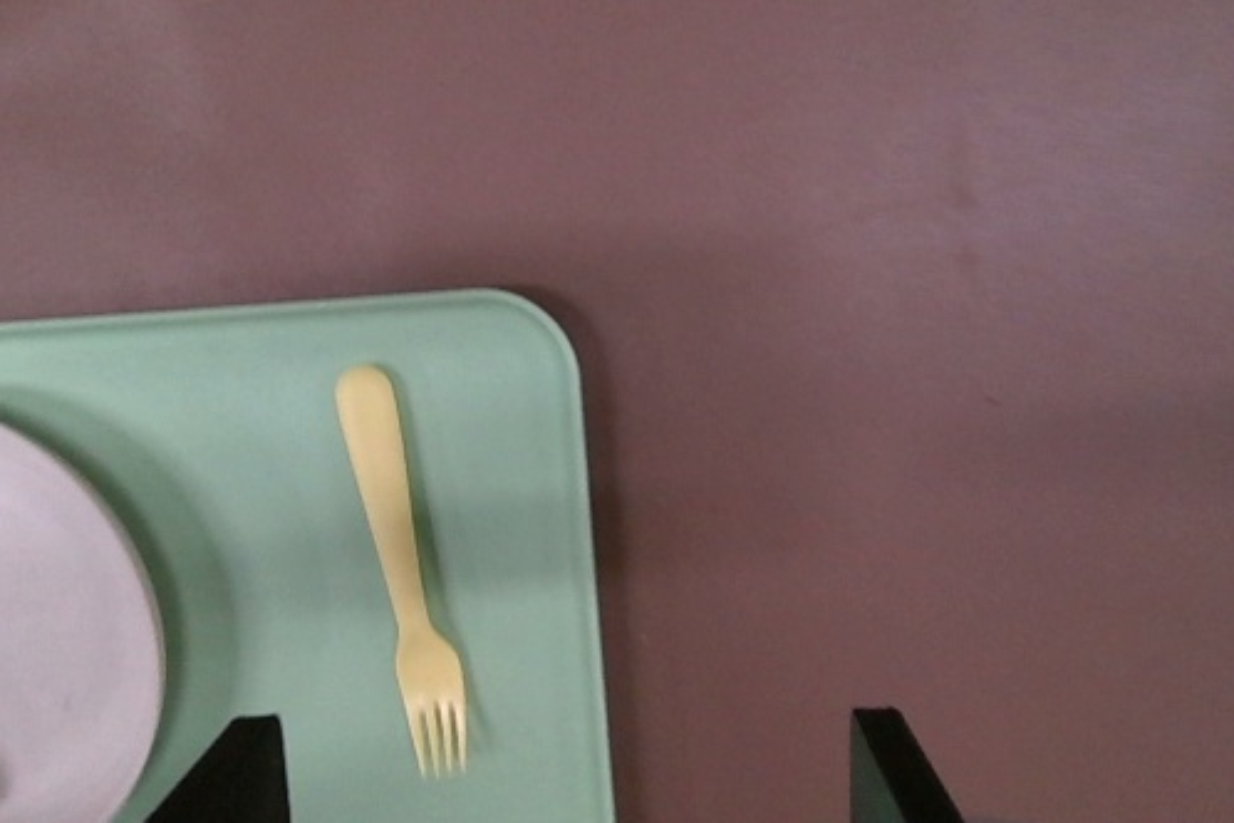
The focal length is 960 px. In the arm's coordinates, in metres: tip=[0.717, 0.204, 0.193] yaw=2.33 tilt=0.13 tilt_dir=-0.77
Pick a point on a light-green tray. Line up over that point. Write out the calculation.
Light-green tray: pixel (194, 415)
Going straight down, the gripper lands at: (669, 474)
Gap right in the picture ≈ -0.183 m
Gap up in the picture ≈ 0.022 m
Picture right, in the arm's axes = (cos(yaw), sin(yaw)) = (cos(2.33), sin(2.33)) = (-0.688, 0.725)
Picture up, in the arm's axes = (-sin(yaw), cos(yaw)) = (-0.725, -0.688)
Move = gap right × picture right + gap up × picture up = -0.183 × (-0.688, 0.725) + 0.022 × (-0.725, -0.688) = (0.110, -0.148) m
New position = tip + move = (0.717, 0.204) + (0.110, -0.148) = (0.827, 0.056) m
Distance to move = √(0.110² + (-0.148)²) = 0.184 m
Lined up already (within 0.02 m)? 0.184 ≥ 0.02, so no
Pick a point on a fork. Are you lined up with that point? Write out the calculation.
Fork: pixel (365, 395)
Going straight down, the gripper lands at: (669, 474)
Gap right in the picture ≈ -0.113 m
Gap up in the picture ≈ 0.031 m
Picture right, in the arm's axes = (cos(yaw), sin(yaw)) = (cos(2.33), sin(2.33)) = (-0.688, 0.725)
Picture up, in the arm's axes = (-sin(yaw), cos(yaw)) = (-0.725, -0.688)
Move = gap right × picture right + gap up × picture up = -0.113 × (-0.688, 0.725) + 0.031 × (-0.725, -0.688) = (0.055, -0.103) m
New position = tip + move = (0.717, 0.204) + (0.055, -0.103) = (0.772, 0.101) m
Distance to move = √(0.055² + (-0.103)²) = 0.117 m
Lined up (within 0.02 m)? 0.117 ≥ 0.02, so no
